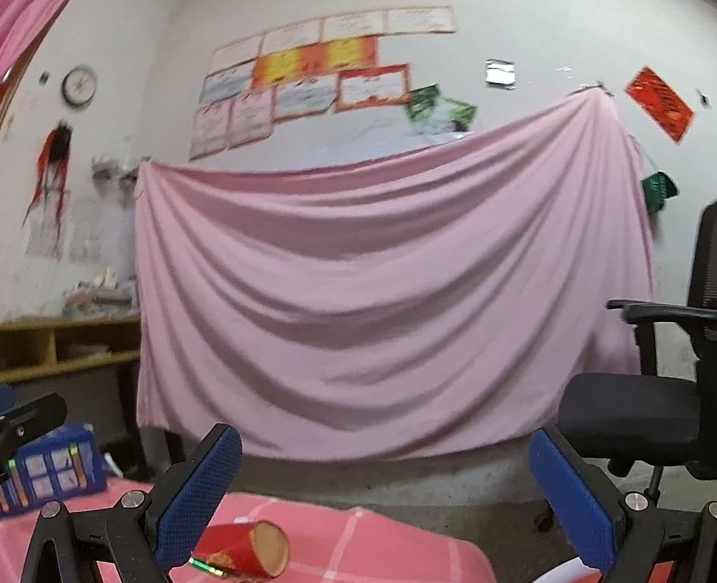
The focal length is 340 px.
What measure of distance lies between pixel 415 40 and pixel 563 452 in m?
1.488

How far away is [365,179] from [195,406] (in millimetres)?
960

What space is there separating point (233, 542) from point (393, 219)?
940 millimetres

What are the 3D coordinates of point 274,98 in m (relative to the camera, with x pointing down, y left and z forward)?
(-0.787, 0.349, 1.206)

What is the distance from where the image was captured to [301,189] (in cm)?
108.6

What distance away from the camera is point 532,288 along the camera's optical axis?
0.923 m

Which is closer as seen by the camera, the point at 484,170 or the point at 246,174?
the point at 484,170

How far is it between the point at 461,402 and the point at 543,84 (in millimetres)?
1191

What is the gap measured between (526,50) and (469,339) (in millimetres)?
1182

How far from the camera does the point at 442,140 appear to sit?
105.6cm

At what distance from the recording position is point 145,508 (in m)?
0.059

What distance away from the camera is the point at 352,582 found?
7.75 inches

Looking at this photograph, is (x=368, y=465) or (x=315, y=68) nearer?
(x=368, y=465)

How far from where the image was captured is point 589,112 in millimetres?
906

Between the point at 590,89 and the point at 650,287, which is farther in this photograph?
the point at 590,89

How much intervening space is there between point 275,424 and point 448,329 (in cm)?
62.5

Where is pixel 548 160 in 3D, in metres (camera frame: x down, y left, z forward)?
(-0.449, -0.611, 0.945)

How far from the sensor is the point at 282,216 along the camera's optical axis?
42.64 inches

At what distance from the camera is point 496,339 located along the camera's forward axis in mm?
934

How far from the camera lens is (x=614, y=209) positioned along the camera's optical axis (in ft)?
2.831

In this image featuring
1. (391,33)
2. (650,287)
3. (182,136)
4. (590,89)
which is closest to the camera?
(650,287)

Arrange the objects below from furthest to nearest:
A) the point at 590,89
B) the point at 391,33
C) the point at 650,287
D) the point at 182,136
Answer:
the point at 182,136 → the point at 391,33 → the point at 590,89 → the point at 650,287

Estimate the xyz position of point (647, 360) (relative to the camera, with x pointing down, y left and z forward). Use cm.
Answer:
(16.8, -79.7, 68.4)
